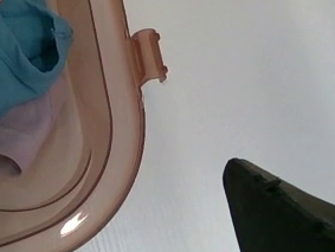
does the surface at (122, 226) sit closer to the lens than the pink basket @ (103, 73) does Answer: No.
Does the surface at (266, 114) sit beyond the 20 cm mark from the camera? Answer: Yes.
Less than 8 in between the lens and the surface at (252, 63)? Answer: No.
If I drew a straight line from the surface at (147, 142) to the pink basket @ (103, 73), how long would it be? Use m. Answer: Straight line: 0.113 m.
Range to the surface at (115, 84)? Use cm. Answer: It's 32.2 cm away.
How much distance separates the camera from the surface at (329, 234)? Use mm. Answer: 91 mm or so.
